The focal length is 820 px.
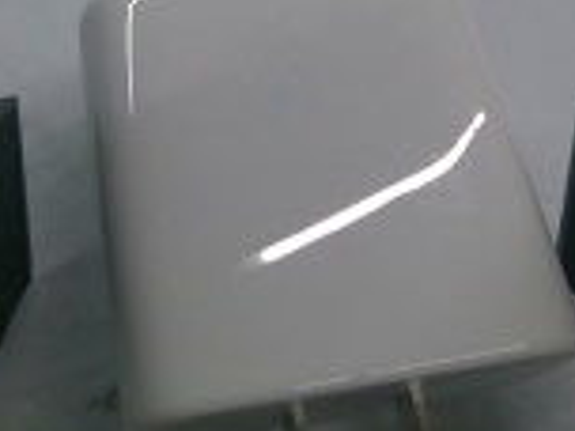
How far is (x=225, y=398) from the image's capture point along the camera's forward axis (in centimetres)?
7.8

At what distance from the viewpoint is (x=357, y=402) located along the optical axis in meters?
0.08

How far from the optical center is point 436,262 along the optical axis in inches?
3.30

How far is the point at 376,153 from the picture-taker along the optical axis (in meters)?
0.09

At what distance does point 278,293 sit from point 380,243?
0.038ft

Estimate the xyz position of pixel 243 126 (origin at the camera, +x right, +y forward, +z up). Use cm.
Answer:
(-0.5, 8.8, 1.0)

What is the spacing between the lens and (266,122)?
8.8 centimetres

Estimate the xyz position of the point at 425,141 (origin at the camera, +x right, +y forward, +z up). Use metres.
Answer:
(0.015, 0.089, 0.008)

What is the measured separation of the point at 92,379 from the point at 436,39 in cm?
5.8

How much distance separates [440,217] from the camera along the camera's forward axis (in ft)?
0.28

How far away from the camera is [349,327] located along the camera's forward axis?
8.1 centimetres

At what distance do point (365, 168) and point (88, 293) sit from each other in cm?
4.1

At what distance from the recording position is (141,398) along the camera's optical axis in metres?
0.08

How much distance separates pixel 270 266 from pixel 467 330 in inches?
0.78

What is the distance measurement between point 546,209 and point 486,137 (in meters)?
0.03

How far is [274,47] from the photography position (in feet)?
0.30

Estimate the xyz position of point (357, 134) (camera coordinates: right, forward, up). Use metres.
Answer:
(0.007, 0.089, 0.009)

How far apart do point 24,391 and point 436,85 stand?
61mm
